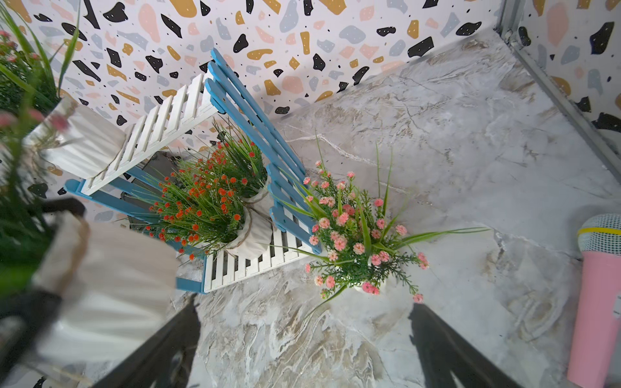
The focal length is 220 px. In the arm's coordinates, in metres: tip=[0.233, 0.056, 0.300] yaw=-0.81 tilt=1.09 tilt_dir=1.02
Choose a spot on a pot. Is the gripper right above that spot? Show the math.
Pot: pixel (93, 139)
Spot straight below the gripper: (397, 334)
Gap right in the picture ~ -0.331 m
Gap up in the picture ~ 0.220 m
Picture right, in the arm's axes = (cos(yaw), sin(yaw)) = (cos(-0.81), sin(-0.81)) = (0.689, -0.724)
Picture up, in the arm's axes = (-sin(yaw), cos(yaw)) = (0.724, 0.689)
Move = gap right * picture right + gap up * picture up = -0.331 * (0.689, -0.724) + 0.220 * (0.724, 0.689) = (-0.069, 0.391) m
Goal = tip + move = (0.233, 0.056) + (-0.069, 0.391) = (0.164, 0.447) m
Distance to move = sqrt((-0.069)**2 + 0.391**2) = 0.397 m
Lined up (within 0.02 m)? 0.397 >= 0.02, so no
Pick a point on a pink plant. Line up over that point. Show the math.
Pink plant: pixel (359, 248)
Spot straight below the gripper: (397, 334)
Gap right in the picture ~ 0.001 m
Gap up in the picture ~ 0.064 m
Picture right, in the arm's axes = (cos(yaw), sin(yaw)) = (cos(-0.81), sin(-0.81)) = (0.689, -0.724)
Picture up, in the arm's axes = (-sin(yaw), cos(yaw)) = (0.724, 0.689)
Move = gap right * picture right + gap up * picture up = 0.001 * (0.689, -0.724) + 0.064 * (0.724, 0.689) = (0.047, 0.043) m
Goal = tip + move = (0.233, 0.056) + (0.047, 0.043) = (0.280, 0.099) m
Distance to move = sqrt(0.047**2 + 0.043**2) = 0.064 m
Lined up before moving (within 0.02 m)? 0.064 >= 0.02, so no
